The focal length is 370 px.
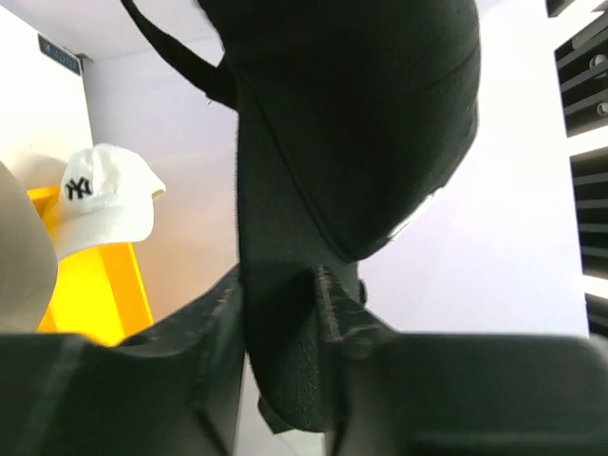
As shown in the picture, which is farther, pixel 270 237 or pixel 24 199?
pixel 24 199

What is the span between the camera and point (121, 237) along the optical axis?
1.631 ft

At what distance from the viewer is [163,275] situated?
815 millimetres

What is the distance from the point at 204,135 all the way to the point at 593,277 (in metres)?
2.24

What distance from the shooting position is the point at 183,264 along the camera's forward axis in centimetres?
81.3

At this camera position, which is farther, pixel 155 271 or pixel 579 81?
pixel 579 81

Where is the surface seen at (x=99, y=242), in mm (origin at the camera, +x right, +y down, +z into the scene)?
(-257, 14, 482)

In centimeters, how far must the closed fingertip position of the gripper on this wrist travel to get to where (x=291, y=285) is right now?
1.0

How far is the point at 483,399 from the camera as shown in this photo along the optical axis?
0.03m

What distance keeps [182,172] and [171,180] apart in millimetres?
30

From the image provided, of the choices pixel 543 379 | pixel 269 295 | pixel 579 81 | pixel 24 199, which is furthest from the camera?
pixel 579 81

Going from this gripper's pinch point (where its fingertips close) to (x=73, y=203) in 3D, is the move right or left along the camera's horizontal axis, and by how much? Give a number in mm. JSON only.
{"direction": "left", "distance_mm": 309}

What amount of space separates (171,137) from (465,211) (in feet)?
2.09

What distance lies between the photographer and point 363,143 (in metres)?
0.14

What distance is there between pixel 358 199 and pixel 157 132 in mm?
756

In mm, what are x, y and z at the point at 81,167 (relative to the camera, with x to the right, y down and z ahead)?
(-319, -95, 547)

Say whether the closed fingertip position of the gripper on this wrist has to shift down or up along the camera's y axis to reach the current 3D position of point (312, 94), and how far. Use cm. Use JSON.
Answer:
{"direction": "up", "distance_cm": 6.5}

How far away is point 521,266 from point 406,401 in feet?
2.76

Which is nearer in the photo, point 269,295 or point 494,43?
point 269,295

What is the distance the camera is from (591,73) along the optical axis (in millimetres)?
2083

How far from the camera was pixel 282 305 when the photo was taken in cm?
13.7

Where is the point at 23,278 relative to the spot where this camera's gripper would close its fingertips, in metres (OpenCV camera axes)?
(-0.169, 0.013, 0.086)

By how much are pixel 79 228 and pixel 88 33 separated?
1.490 feet

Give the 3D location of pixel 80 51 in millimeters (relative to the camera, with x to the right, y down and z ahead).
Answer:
(-452, -376, 770)

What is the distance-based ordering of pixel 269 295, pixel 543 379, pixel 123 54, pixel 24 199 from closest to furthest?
pixel 543 379, pixel 269 295, pixel 24 199, pixel 123 54

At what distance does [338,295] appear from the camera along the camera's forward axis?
0.351 feet

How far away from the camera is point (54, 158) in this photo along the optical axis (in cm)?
63.6
